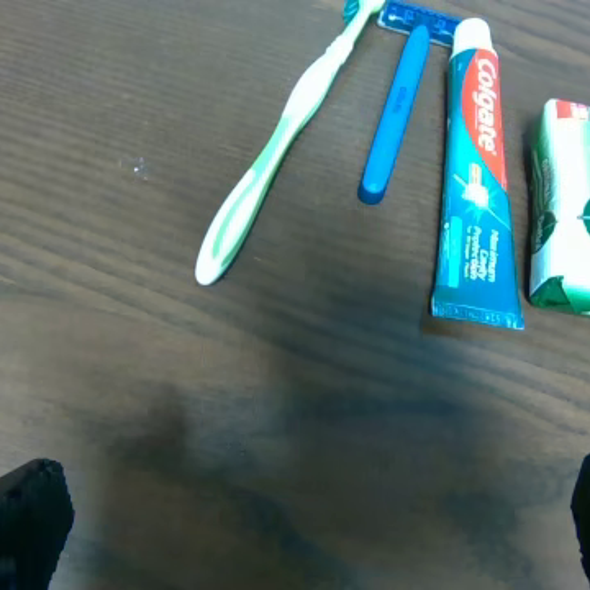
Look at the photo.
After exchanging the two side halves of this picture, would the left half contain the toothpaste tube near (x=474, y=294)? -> Yes
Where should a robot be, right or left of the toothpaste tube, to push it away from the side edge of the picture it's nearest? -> Right
